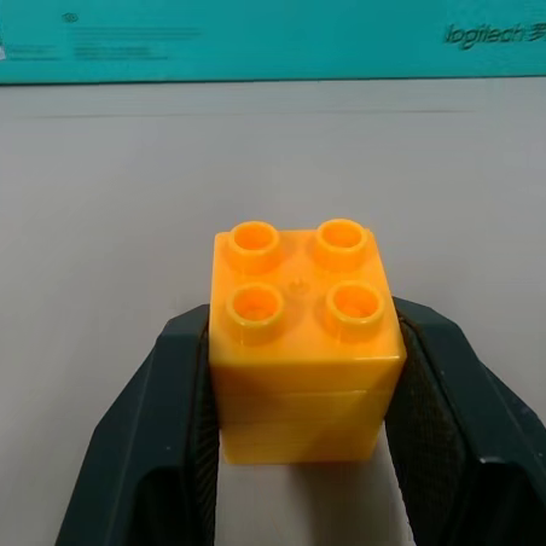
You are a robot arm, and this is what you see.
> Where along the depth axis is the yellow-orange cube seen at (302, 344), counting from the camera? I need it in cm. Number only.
7.6
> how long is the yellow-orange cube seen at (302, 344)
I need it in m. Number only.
0.045
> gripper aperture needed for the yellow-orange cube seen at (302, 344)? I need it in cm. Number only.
3.1
